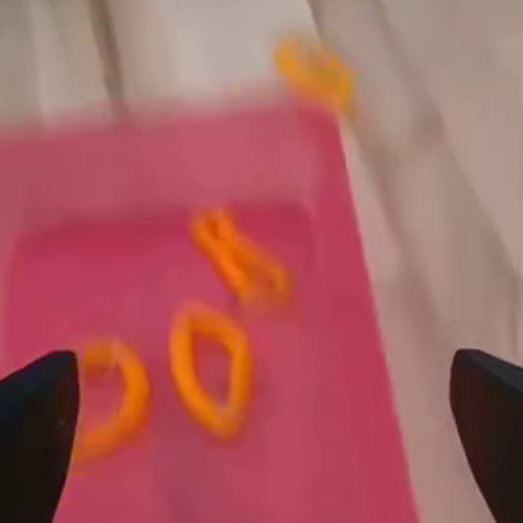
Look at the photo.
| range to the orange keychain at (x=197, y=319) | 0.30 m |
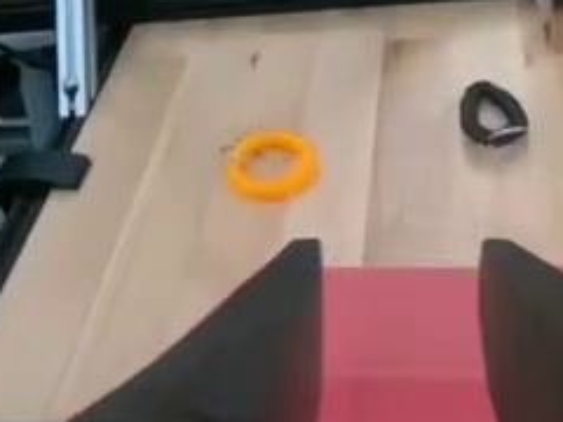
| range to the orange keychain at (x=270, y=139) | 0.46 m |
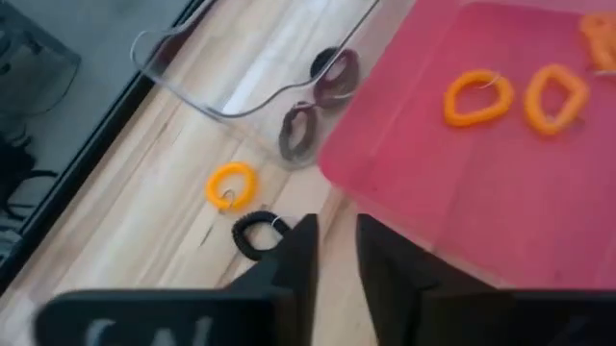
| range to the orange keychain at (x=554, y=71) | 0.25 m |
